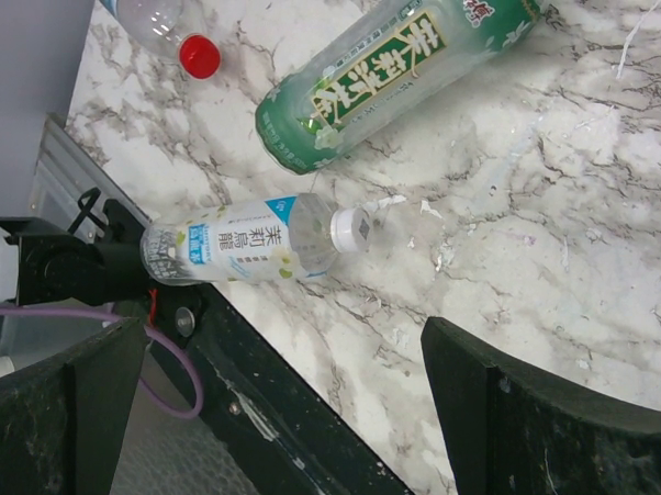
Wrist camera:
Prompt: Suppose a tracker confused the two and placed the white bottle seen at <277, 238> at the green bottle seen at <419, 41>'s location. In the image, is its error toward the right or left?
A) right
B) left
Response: A) right

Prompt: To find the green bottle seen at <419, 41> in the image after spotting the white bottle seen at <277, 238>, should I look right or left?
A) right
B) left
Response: A) right

